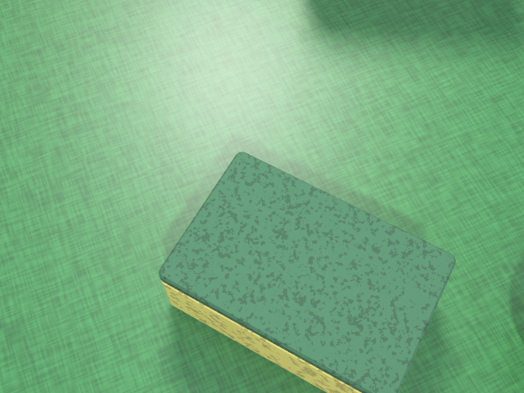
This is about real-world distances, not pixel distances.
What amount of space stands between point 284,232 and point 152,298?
75 mm

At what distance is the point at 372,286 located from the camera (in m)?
0.258

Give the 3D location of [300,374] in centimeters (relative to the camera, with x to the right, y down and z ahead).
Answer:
(1.7, 7.8, 27.4)

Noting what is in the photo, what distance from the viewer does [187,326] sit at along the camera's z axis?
29.0 cm

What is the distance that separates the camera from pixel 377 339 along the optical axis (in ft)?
0.814

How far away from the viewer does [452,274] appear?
30.4cm

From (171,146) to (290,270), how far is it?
0.111 m

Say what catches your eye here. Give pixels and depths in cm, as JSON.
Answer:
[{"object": "sponge", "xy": [307, 279], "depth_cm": 25.9}]

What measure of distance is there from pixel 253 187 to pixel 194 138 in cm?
7.2

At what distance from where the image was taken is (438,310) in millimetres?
295

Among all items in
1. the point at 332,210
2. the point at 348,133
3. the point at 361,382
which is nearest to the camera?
the point at 361,382

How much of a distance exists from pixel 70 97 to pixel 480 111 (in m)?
0.227

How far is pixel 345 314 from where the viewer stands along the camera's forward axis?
252mm

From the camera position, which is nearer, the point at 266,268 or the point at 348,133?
the point at 266,268

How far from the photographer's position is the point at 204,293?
255 millimetres

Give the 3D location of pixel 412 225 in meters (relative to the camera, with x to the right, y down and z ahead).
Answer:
(0.076, 0.015, 0.315)

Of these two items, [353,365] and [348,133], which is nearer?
[353,365]

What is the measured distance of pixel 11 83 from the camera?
350 mm
